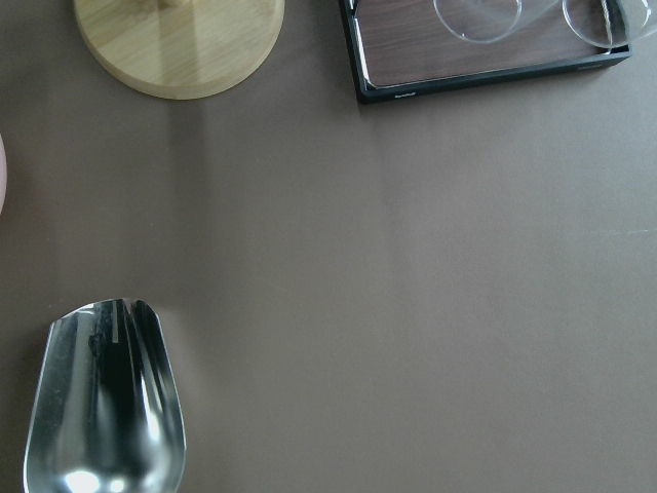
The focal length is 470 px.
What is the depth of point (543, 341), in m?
0.351
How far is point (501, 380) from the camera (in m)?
0.347
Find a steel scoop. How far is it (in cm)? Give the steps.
Pixel: (106, 426)
Edge pixels: (36, 395), (177, 395)
Span in pixels = 177 - 36 = 141 px
Physical span: about 8.6 cm
Depth = focal length * physical span / span in pixels = 470 * 8.6 / 141 = 28.7 cm
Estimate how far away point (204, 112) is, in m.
0.345
